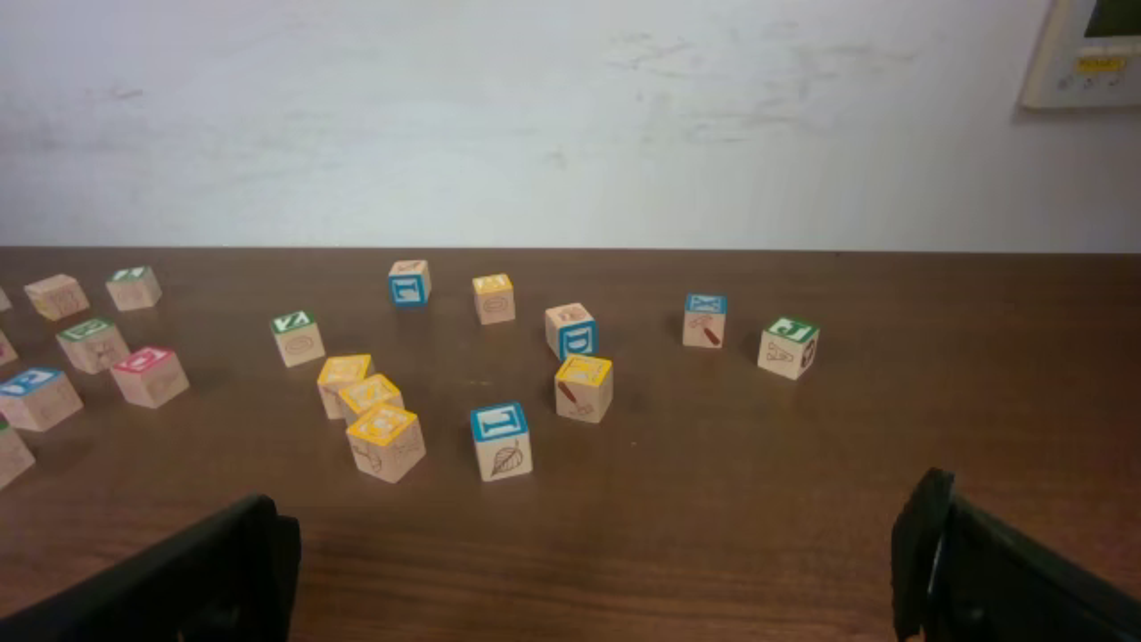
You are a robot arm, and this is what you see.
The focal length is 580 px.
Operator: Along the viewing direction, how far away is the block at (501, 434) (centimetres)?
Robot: around 32.6 centimetres
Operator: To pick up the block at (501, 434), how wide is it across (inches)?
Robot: around 1.2 inches
